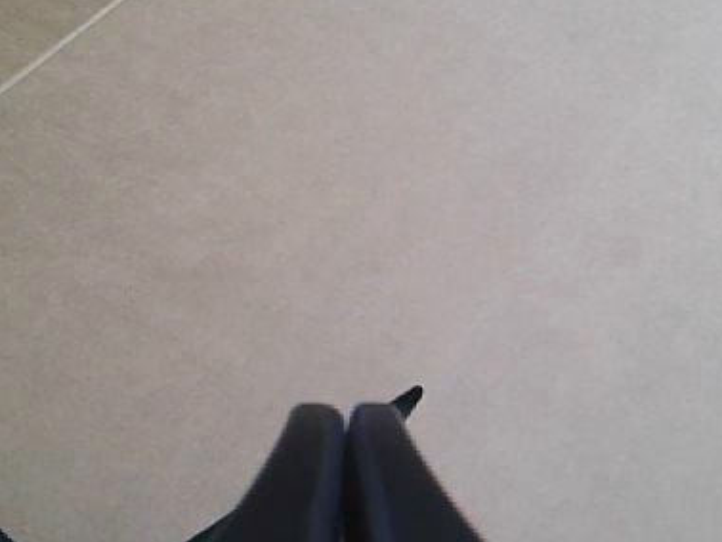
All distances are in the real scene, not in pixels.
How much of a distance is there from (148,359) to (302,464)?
0.606ft

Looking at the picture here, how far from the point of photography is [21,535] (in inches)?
9.89

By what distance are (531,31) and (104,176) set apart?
0.541 feet

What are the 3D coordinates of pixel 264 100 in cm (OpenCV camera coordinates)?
(-3.4, -6.0, 32.9)

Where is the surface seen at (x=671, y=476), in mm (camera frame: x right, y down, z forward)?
(84, 55, 262)

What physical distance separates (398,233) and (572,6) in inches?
4.90

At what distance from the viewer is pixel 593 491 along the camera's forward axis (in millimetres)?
260

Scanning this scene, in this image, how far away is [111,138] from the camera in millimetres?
320

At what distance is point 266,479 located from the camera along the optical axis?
0.10 metres

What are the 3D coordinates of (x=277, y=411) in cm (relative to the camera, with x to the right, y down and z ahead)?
(-2.4, 4.0, 26.9)

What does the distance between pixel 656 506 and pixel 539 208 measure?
9.9 centimetres

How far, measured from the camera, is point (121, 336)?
0.28 metres

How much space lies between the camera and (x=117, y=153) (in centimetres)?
31.6

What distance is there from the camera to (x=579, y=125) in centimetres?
32.7

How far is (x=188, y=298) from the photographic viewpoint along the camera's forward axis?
0.946 ft

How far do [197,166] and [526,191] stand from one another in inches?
4.31

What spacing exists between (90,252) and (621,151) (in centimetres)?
17.8

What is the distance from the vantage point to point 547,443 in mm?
266
